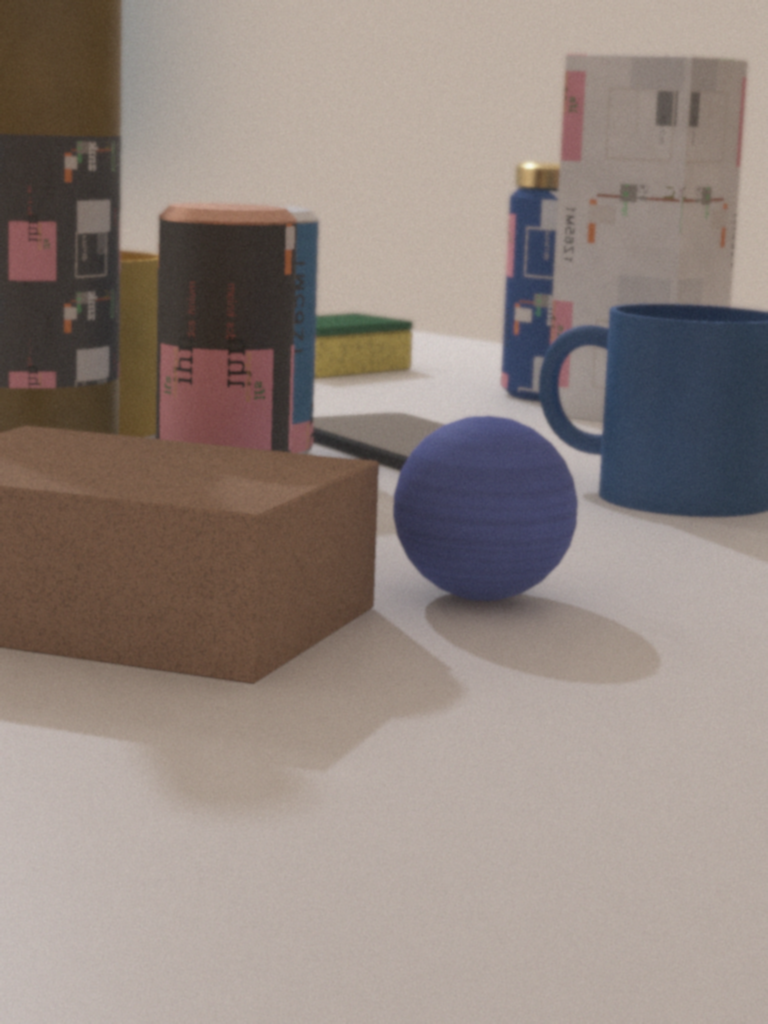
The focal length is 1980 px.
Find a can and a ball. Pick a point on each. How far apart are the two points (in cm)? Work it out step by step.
Can: at (226, 325), depth ≈ 74.3 cm
Ball: at (485, 508), depth ≈ 68.2 cm
Offset across the image ≈ 11.6 cm
Depth offset = 74.3 - 68.2 = 6.1 cm
Distance = sqrt(offset across the image^2 + depth offset^2) = sqrt(11.6^2 + 6.1^2) = 13.1 cm
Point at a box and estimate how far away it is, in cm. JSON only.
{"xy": [180, 551], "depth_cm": 60.6}
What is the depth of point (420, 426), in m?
1.045
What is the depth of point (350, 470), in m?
0.671
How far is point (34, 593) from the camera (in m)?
0.627
